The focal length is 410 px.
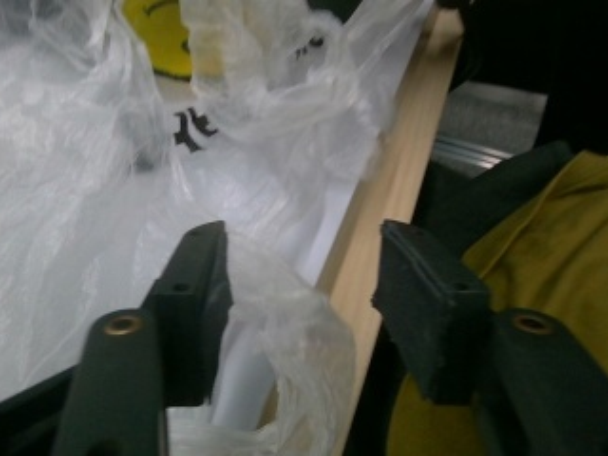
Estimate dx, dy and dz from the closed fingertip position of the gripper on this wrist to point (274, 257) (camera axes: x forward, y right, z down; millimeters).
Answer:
(56, -11, 5)

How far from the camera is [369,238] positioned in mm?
192

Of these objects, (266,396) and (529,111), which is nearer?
(266,396)

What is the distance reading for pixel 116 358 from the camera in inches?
2.36

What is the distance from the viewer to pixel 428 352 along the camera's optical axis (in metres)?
0.077

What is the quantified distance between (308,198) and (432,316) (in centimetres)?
12.6

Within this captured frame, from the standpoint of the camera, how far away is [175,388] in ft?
0.244

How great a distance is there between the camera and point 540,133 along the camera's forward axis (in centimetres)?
46.1

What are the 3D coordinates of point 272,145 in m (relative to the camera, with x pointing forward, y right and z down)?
(0.216, -0.017, -0.043)

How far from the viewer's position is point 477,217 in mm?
290

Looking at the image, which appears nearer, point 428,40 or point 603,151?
point 428,40

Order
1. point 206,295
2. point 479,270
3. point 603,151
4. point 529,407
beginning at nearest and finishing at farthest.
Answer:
point 529,407, point 206,295, point 479,270, point 603,151

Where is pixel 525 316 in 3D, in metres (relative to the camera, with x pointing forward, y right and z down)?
(0.072, 0.036, 0.015)

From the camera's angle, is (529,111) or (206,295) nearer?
(206,295)

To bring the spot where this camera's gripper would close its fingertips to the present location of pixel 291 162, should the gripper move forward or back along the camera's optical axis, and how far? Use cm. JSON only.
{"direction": "forward", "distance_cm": 9.8}

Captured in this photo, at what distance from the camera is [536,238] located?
0.252 m

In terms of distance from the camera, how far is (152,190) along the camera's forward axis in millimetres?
192

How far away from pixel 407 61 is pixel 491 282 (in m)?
0.147

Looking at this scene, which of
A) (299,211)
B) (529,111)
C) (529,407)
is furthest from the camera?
(529,111)

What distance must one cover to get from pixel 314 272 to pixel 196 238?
81 mm

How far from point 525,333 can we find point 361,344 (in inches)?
3.75

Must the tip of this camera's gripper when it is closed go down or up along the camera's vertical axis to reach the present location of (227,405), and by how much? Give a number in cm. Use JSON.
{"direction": "down", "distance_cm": 4.9}

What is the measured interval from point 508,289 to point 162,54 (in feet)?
0.742

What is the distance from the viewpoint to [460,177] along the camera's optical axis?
33.0cm

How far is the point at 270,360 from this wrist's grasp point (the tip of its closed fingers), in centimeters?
4.2

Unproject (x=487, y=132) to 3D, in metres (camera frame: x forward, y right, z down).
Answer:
(1.348, 0.569, -0.301)
